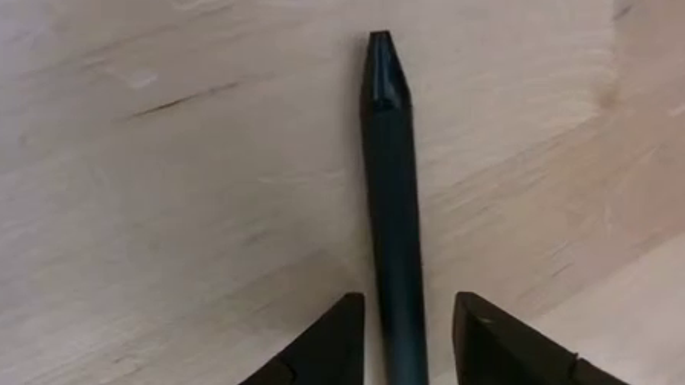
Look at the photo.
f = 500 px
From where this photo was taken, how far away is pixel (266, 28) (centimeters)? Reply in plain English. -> Looks like 6.6 centimeters.
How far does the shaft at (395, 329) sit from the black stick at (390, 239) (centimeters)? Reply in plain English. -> Straight line: 1.7 centimeters.
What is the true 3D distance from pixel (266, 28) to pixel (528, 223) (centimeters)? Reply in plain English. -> roughly 5.8 centimeters
